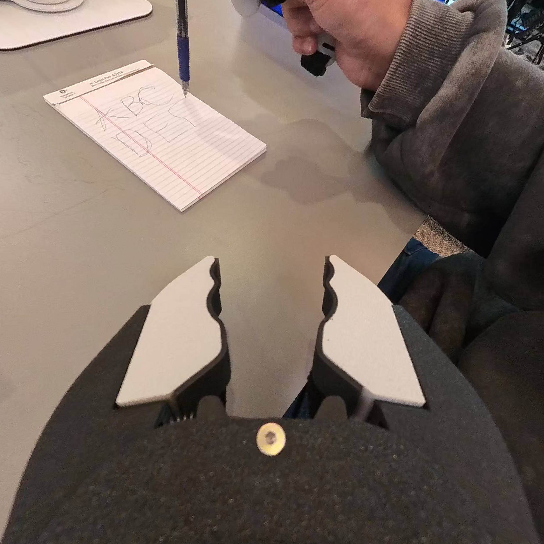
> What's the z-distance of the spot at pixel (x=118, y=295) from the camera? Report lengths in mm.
The estimated depth of the spot at pixel (x=118, y=295) from the camera is 187 mm.
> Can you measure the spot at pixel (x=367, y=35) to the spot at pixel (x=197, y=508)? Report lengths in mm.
In the real scene, the spot at pixel (x=367, y=35) and the spot at pixel (x=197, y=508) are separated by 290 mm, point to point.
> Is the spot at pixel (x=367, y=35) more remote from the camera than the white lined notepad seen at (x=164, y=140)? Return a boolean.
false
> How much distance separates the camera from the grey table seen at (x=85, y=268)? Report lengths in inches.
The grey table seen at (x=85, y=268) sits 7.6 in from the camera.
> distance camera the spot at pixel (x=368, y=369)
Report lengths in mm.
Seen from the camera, the spot at pixel (x=368, y=369) lies at a depth of 66 mm.
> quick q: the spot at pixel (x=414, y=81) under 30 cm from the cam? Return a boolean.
true
